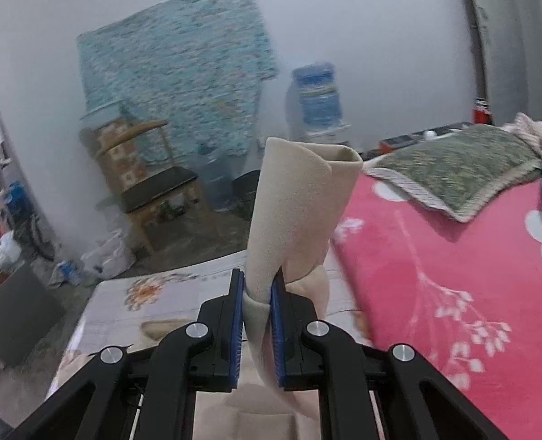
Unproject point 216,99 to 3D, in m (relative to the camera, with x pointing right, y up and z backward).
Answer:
(-0.346, 0.782, -1.670)

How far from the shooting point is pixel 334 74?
5.284ft

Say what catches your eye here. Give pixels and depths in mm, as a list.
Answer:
- pink blanket [462,272]: 356 mm
- pillow [457,168]: 479 mm
- bunched cream sleeve [298,190]: 92 mm

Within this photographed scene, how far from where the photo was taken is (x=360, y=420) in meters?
0.04

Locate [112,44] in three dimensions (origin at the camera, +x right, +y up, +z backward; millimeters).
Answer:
(-1057, 1181, -1381)

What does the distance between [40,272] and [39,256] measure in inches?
5.03

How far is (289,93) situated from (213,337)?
1.83 metres

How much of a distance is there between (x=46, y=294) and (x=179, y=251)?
84.7 centimetres

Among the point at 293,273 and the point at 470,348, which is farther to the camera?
the point at 470,348

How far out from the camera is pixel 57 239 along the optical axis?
1498mm

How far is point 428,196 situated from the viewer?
483 millimetres

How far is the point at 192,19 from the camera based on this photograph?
1376mm

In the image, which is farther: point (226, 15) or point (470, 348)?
point (226, 15)

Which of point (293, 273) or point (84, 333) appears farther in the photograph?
point (84, 333)

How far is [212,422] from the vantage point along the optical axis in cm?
28.8

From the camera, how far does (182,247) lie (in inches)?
61.55

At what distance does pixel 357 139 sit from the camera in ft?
5.90

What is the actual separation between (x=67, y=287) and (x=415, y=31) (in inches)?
117.80
